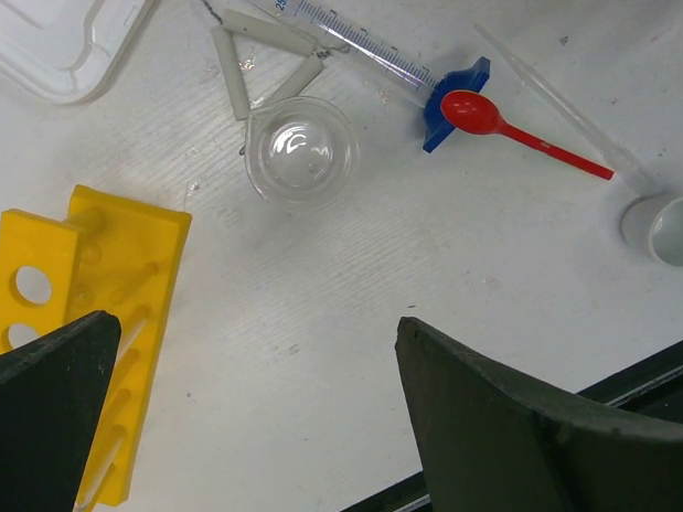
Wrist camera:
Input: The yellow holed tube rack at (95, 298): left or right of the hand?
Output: left
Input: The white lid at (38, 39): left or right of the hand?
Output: left
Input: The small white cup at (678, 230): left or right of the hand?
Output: right
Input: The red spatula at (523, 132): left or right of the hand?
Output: right
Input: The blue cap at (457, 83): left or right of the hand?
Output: right
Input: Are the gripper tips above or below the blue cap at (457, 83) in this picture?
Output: below
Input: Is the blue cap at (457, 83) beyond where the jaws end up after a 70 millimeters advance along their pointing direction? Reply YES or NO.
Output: YES
